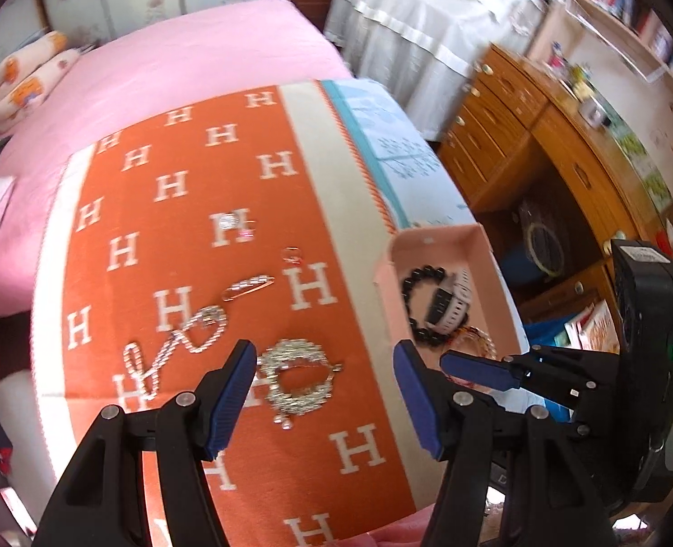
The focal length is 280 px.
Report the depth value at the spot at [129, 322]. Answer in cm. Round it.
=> about 25cm
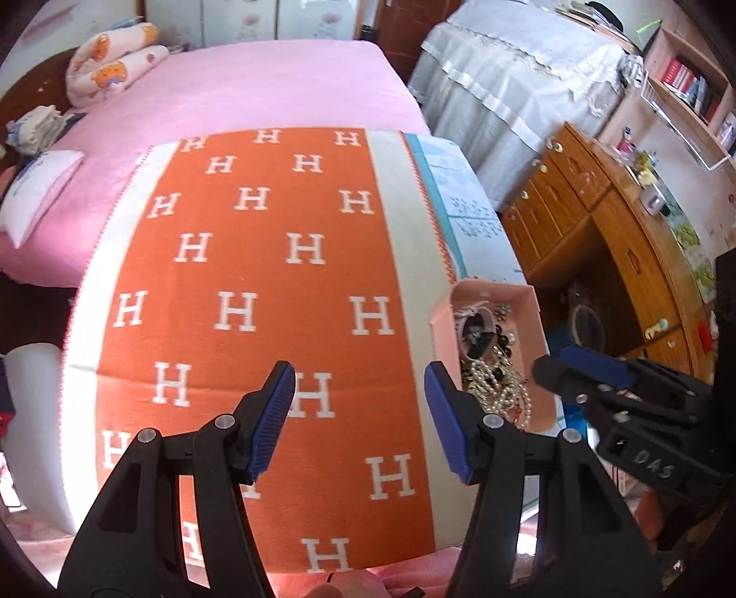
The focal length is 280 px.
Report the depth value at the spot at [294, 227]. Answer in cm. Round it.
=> about 36cm
